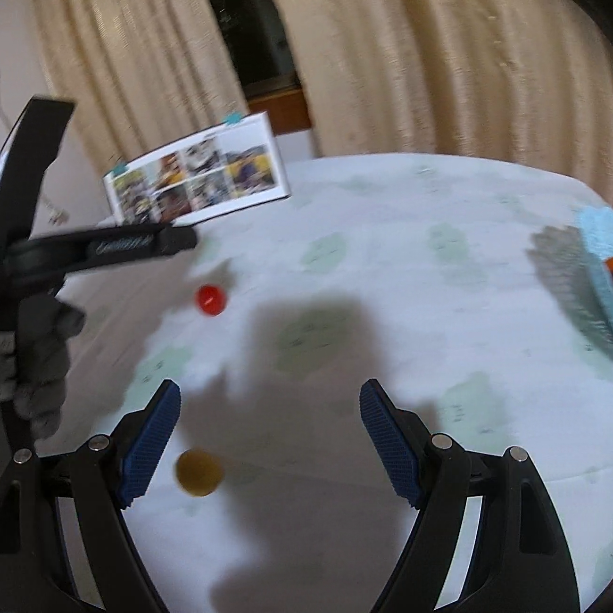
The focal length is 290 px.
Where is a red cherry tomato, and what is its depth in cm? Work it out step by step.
Pixel: (211, 299)
Endpoints: (196, 292), (225, 306)
Apparent span = sqrt((225 - 196)^2 + (306 - 292)^2) = 32 px
Actual span: about 2.8 cm
Distance from the camera = focal length * actual span / apparent span = 290 * 2.8 / 32 = 25.4 cm
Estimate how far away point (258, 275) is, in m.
0.279
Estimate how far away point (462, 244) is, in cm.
22.7
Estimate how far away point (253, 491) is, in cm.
13.1
